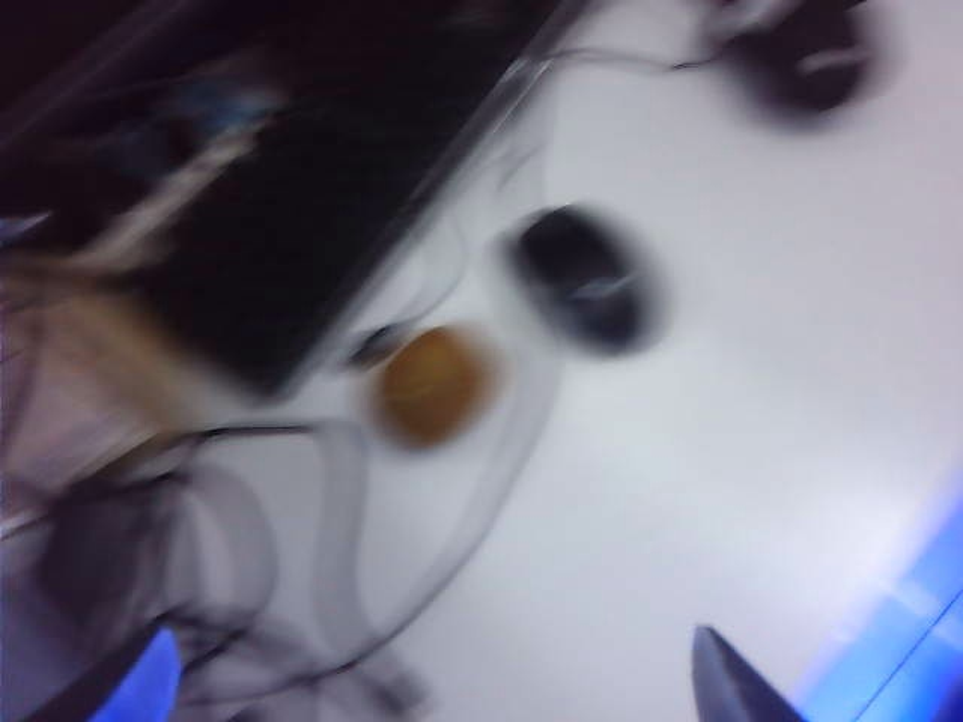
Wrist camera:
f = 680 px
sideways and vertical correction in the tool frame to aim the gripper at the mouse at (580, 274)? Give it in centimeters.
5.4 to the right, then 6.1 down

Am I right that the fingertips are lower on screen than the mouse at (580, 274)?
yes

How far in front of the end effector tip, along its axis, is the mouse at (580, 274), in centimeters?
29.0

